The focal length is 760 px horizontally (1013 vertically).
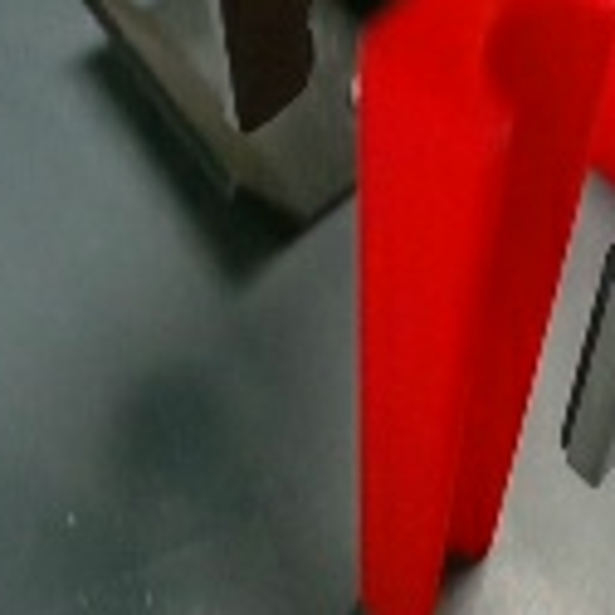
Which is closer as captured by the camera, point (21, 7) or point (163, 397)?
point (163, 397)

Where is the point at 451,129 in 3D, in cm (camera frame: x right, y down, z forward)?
(2.0, -1.9, 10.7)

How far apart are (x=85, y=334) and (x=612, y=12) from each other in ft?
0.68

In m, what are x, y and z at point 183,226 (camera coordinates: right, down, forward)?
(-0.046, -0.022, 0.296)

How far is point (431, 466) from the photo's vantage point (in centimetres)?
15.3

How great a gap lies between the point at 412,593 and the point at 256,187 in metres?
0.12

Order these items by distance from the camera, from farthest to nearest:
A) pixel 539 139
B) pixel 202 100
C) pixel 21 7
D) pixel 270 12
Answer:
pixel 21 7 > pixel 202 100 > pixel 270 12 > pixel 539 139

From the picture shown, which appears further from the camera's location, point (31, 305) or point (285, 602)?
point (31, 305)

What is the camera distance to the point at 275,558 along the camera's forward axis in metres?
0.23

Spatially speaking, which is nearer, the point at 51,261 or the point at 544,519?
the point at 544,519

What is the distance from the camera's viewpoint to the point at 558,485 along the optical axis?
0.773 ft

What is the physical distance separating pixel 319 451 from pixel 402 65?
151 millimetres

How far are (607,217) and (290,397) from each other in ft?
0.44

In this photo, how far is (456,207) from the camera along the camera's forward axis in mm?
113

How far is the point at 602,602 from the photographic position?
8.53 inches

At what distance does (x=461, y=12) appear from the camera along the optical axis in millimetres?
114

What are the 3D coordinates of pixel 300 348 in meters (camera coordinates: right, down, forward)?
(-0.002, 0.011, 0.266)

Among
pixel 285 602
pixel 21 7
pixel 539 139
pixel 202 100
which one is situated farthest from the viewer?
pixel 21 7

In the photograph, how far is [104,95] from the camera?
0.33 metres

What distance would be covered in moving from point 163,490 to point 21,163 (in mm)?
131

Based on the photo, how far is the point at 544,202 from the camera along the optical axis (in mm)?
138

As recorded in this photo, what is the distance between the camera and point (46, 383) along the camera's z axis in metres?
0.27
